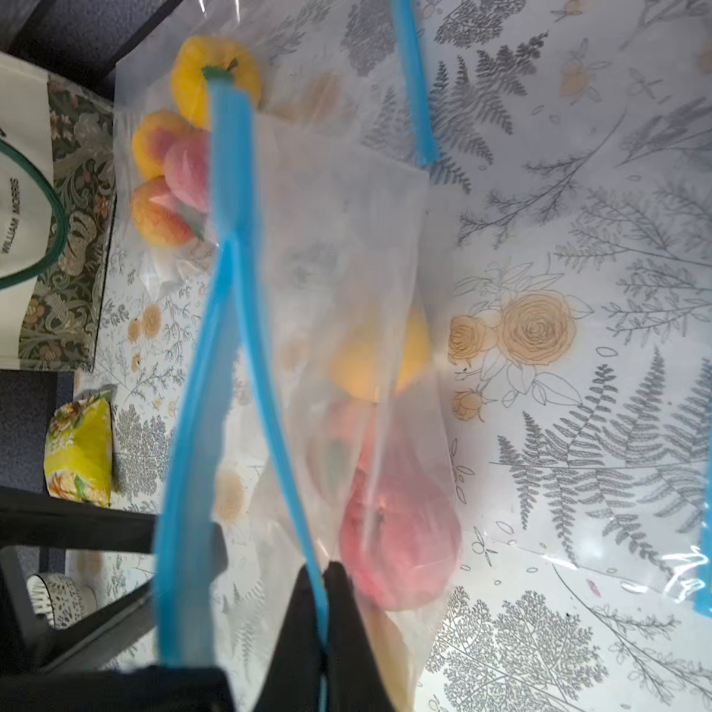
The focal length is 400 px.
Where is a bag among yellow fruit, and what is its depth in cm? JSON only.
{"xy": [80, 443], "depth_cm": 48.0}
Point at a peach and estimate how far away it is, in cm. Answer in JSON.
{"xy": [155, 209], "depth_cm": 38.3}
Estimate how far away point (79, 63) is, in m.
0.531
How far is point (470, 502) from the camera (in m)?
0.246
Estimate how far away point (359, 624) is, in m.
0.075
